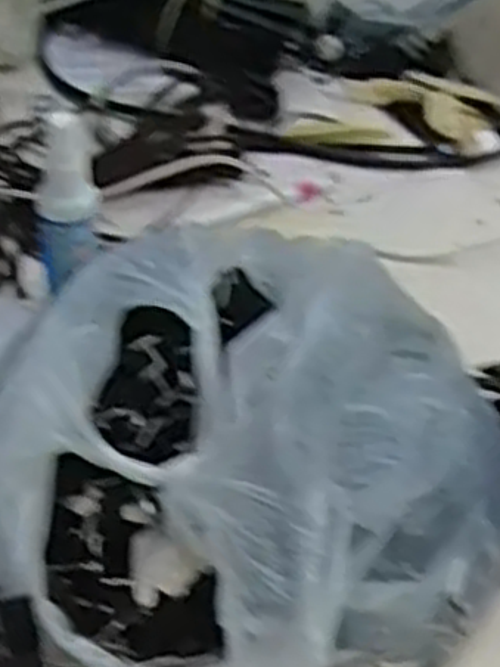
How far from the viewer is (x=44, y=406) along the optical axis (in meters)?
0.446

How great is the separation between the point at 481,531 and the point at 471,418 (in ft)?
0.175

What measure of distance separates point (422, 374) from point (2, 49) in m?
0.456

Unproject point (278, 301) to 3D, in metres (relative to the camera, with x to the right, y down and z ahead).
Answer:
(0.013, -0.014, 0.519)

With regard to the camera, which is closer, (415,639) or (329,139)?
(415,639)

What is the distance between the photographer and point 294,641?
1.234 ft

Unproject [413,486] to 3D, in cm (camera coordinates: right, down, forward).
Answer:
(6.5, 6.0, 41.9)

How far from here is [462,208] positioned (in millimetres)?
703

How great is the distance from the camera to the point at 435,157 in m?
0.748

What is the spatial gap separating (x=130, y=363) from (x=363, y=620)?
0.198 meters

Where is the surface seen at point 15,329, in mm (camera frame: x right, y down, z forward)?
(-119, -1, 546)

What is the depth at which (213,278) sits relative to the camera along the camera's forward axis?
1.785ft

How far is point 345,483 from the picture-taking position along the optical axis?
42.2 cm

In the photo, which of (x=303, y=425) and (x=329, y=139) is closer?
(x=303, y=425)

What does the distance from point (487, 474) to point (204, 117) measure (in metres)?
0.376

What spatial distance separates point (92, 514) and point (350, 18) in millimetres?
487

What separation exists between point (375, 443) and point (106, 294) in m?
0.149

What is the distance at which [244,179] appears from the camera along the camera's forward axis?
0.707 metres

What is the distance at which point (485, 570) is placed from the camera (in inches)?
17.14

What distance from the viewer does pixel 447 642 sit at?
419mm
